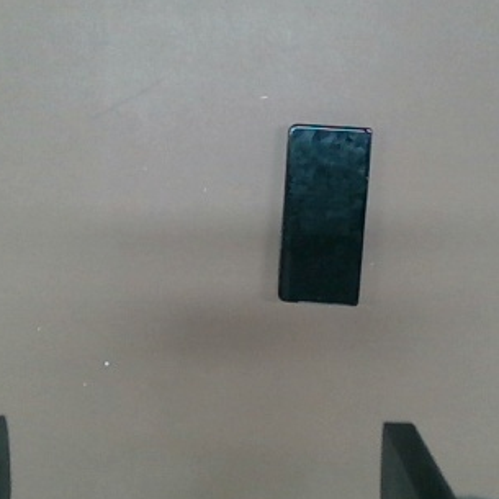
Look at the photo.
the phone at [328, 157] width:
7 cm
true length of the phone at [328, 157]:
15 cm
